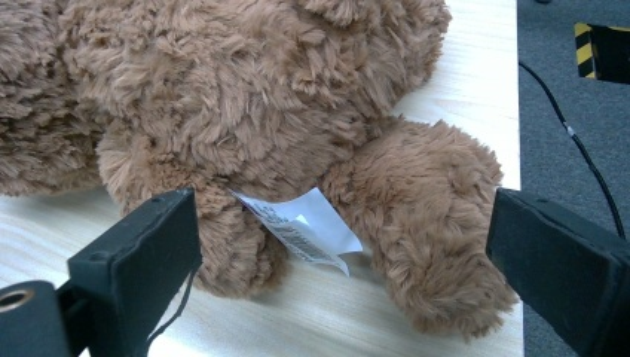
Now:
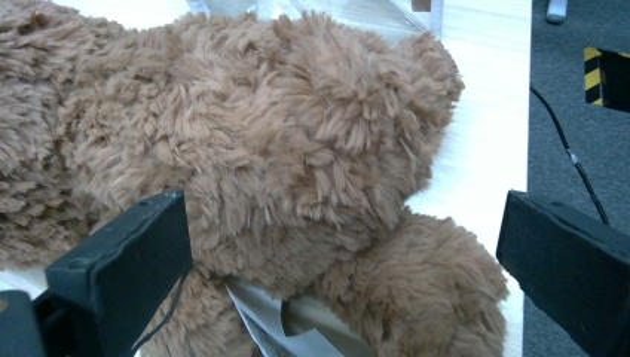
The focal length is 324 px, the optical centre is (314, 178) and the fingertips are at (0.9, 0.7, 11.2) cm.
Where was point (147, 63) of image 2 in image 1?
out of view
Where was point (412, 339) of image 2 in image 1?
[412, 217]
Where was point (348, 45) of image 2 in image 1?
out of view
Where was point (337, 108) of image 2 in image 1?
out of view
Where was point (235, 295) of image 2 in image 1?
[238, 196]
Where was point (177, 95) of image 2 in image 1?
out of view
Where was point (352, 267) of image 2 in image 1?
[351, 165]
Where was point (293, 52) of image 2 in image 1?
out of view
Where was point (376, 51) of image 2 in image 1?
out of view
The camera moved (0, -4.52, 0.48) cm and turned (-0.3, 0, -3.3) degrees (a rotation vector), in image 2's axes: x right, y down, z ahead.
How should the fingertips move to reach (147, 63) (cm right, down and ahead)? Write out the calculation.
In image 1: out of view, so can't triangulate
Depth by eye ≈ 12.6 cm
Right of the camera = (x - centre x) * depth / focal length = (147 - 314) * 12.6 / 324 = -6.5 cm
Down from the camera = (y - centre y) * depth / focal length = (63 - 178) * 12.6 / 324 = -4.5 cm
From the fingertips = (right, down, depth) - fingertips = (-6.5, -4.5, 12.6) - (0.9, 0.7, 11.2) = (-7.4, -5.2, 1.4) cm
Would closing now pinch that exact spot? no
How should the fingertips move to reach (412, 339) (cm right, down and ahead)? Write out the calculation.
In image 1: (412, 217)
Lens distortion: small
With the camera's turn undone = (412, 217) rotated by (0.3, 0, 3.3) degrees = (410, 221)
Parallax in y = 221 - 339 = -118 px
Pixels from centre = 221 - 178 = 43 px
Depth = (focal length * move down - pixels from centre * move ahead) / parallax = (324 * (-4.52) - 43 * 0.48) / (-118) = (-1464.48 - 20.64) / (-118) = -1485.12 / (-118) = 12.6 cm
Right of the camera = (x - centre x) * depth / focal length = (412 - 314) * 12.6 / 324 = 3.8 cm
Down from the camera = (y - centre y) * depth / focal length = (339 - 178) * 12.6 / 324 = 6.3 cm
From the fingertips = (right, down, depth) - fingertips = (3.8, 6.3, 12.6) - (0.9, 0.7, 11.2) = (2.9, 5.6, 1.4) cm
Would closing now pinch that exact spot? no
